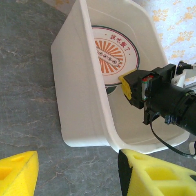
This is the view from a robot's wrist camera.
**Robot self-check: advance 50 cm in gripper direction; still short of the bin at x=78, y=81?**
No.

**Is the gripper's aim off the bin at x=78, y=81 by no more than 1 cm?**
No.

